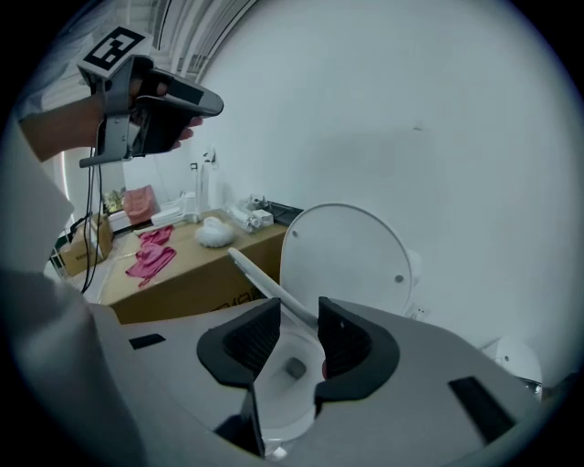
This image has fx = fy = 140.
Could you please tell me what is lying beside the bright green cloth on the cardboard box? The cloth on the cardboard box is actually pink, not green.
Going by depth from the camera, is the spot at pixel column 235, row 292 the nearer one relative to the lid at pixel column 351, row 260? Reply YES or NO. NO
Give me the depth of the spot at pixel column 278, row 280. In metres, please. approx. 0.605 meters
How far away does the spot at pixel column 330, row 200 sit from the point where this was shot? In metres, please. approx. 0.512 meters
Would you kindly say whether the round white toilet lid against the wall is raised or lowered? The toilet lid is raised.
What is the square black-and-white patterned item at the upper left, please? A fiducial marker tag
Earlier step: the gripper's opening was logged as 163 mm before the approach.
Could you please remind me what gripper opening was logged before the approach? The logged gripper opening was 163 mm.
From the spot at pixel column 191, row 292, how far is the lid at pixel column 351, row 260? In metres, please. approx. 0.445 meters
